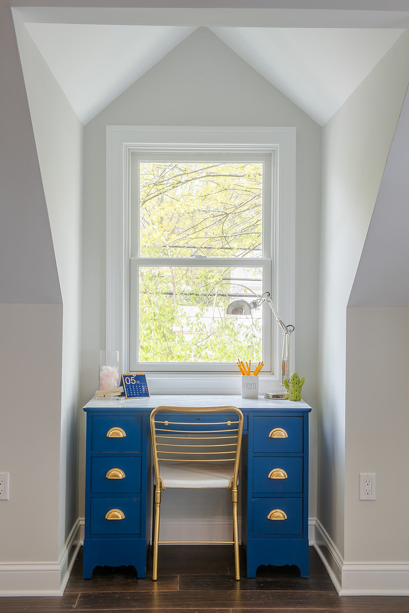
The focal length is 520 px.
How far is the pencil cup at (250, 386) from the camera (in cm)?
291.4
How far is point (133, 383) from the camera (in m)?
2.885
